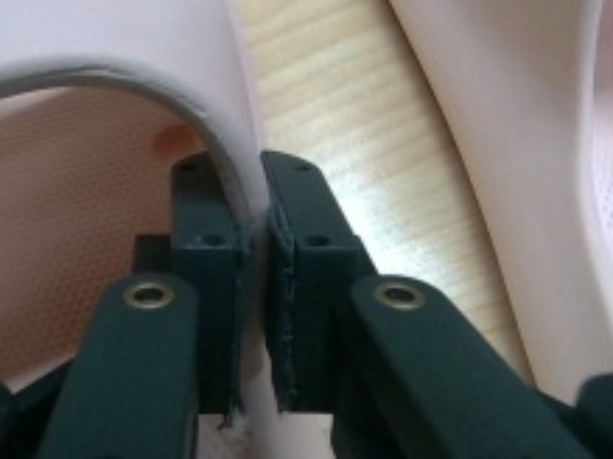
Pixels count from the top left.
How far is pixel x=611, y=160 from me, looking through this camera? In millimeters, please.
approx. 158 mm

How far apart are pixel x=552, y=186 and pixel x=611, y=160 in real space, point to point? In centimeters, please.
approx. 1.7 cm

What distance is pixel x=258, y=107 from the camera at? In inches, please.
approx. 6.9 in

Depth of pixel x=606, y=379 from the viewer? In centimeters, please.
approx. 7.1 cm

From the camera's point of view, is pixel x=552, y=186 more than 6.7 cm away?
yes

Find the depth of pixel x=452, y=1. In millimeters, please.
approx. 176 mm

